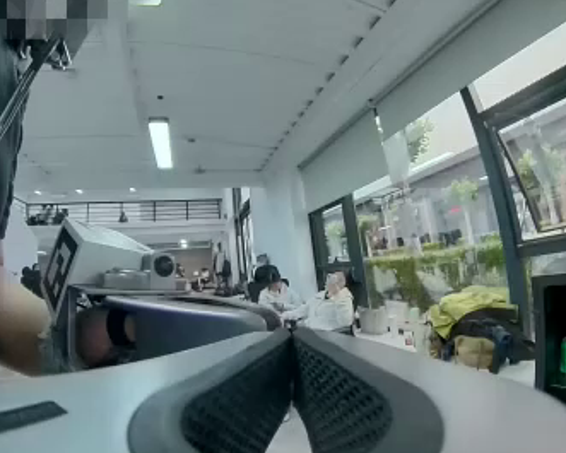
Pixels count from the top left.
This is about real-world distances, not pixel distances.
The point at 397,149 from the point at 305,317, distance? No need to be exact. 173 centimetres
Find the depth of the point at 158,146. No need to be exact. 254 centimetres
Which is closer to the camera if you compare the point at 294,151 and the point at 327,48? The point at 327,48
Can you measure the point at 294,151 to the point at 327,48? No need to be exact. 158 centimetres
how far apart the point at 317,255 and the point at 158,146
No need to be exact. 246 centimetres
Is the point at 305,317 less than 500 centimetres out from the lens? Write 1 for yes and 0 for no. 1
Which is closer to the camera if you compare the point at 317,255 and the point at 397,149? The point at 397,149
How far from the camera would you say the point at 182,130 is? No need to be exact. 297 centimetres
